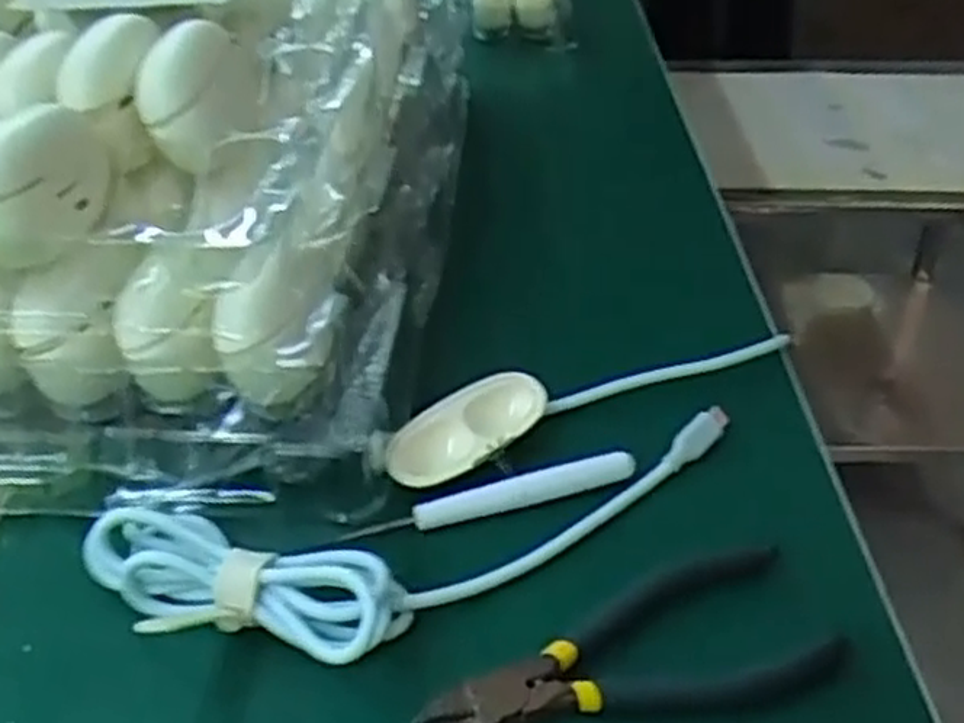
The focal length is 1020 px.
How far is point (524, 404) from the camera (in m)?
0.389
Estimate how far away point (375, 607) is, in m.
0.317
